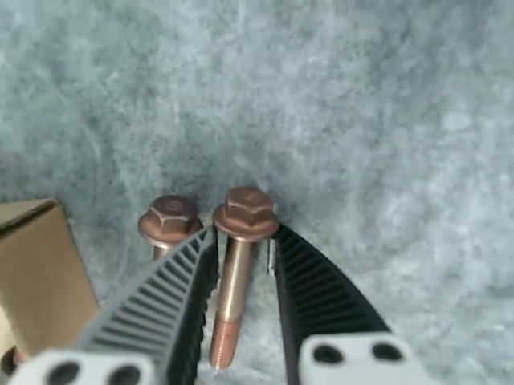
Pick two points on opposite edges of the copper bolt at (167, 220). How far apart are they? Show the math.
Physical span ≈ 2.0 cm
Edges: (144, 237), (193, 203)
Apparent span = √((193 - 144)² + (237 - 203)²) = 60 px
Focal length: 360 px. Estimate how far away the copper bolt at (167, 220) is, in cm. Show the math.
Depth = focal length × physical span / apparent span = 360 × 2.0 / 60 = 12.0 cm
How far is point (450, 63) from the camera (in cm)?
10.0
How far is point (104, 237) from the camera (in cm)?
14.4
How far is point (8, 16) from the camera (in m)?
0.116
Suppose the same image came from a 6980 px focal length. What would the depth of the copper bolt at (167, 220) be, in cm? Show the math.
Depth = focal length × physical span / apparent span = 6980 × 2.0 / 60 = 232.7 cm
